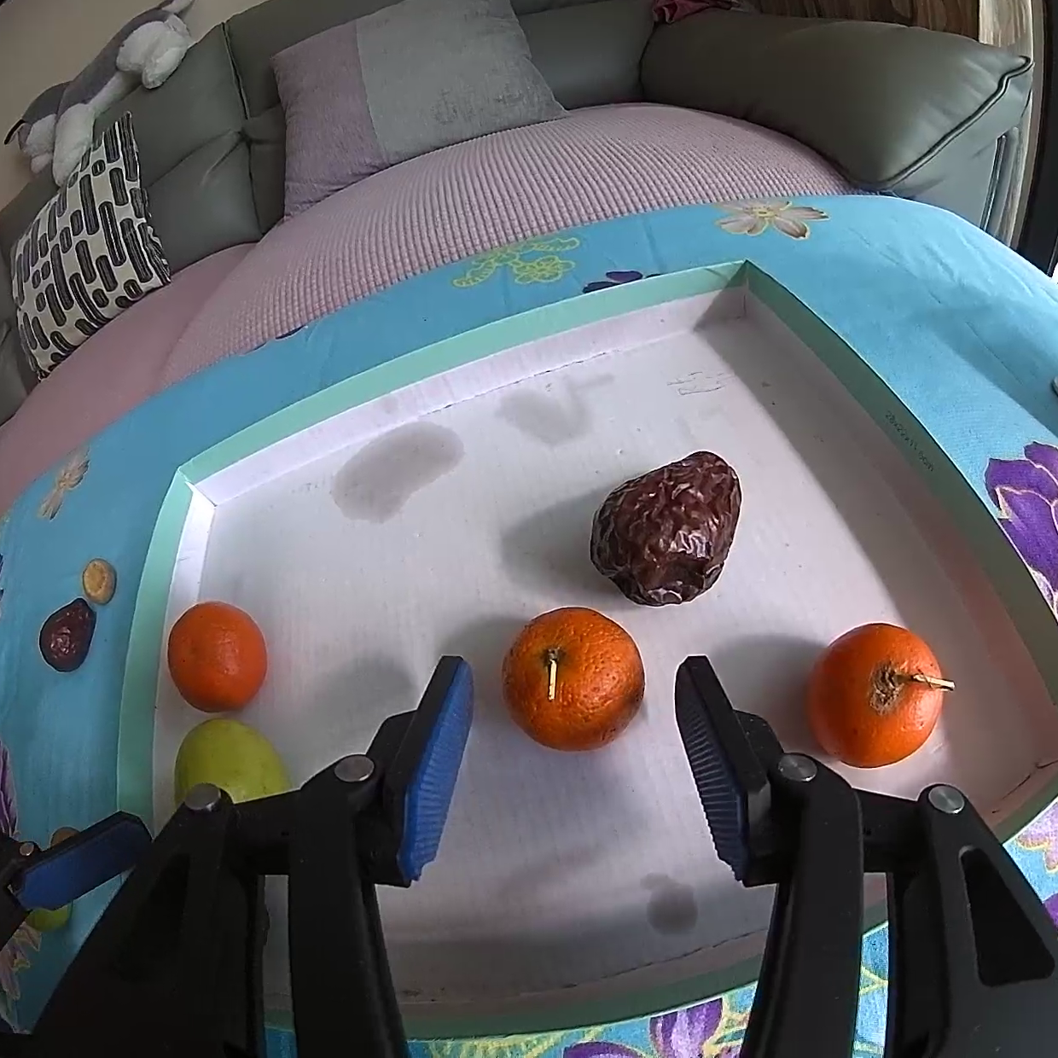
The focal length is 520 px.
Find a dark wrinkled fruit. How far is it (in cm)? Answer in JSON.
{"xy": [665, 528], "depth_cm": 13.1}
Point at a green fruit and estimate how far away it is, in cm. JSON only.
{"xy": [229, 755], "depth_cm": 11.4}
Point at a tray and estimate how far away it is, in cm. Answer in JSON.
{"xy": [394, 520], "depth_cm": 19.1}
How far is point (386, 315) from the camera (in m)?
0.29
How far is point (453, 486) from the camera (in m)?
0.20
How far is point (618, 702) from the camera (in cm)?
11.6
